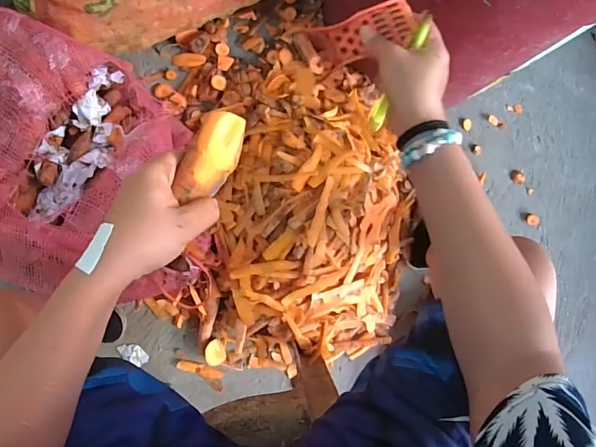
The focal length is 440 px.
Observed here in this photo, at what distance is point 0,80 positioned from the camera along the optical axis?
0.533 meters

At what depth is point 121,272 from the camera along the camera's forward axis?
271 mm

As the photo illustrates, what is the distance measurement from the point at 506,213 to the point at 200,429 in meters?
0.739

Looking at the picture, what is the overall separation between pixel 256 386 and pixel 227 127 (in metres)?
0.567

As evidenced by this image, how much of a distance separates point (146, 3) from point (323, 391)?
0.634m

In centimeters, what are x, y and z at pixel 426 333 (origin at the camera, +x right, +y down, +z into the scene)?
(12.4, 9.7, 39.3)

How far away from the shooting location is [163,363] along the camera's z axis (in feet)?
2.453

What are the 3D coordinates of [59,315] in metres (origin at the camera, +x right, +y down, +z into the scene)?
(-0.157, 0.062, 0.257)

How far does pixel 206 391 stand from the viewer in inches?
29.78

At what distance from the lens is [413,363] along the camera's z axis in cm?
38.0

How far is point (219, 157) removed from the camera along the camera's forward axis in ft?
1.053

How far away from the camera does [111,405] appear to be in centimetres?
35.4

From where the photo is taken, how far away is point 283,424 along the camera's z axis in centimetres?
47.6

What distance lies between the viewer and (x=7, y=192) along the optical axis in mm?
556

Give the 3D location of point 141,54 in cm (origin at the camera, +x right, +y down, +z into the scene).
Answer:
(-28.6, -33.6, 77.8)

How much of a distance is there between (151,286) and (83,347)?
0.420 m

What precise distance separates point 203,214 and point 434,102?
7.96 inches
